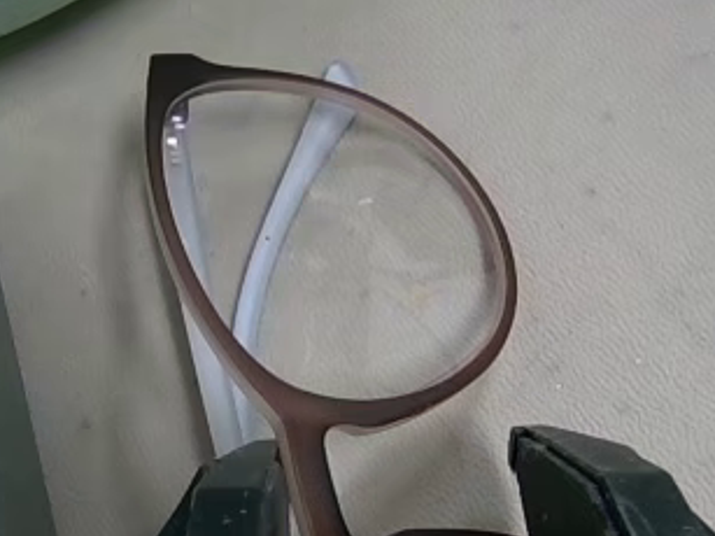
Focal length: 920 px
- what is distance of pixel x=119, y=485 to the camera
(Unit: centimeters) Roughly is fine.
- 12 cm.
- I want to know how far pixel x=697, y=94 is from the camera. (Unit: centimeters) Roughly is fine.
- 13 cm.
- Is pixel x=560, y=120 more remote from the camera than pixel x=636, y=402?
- Yes.
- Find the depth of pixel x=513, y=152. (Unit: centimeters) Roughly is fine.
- 13 cm.
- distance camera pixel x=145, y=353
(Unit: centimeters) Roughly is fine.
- 13 cm.
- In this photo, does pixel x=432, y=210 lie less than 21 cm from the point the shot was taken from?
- Yes.
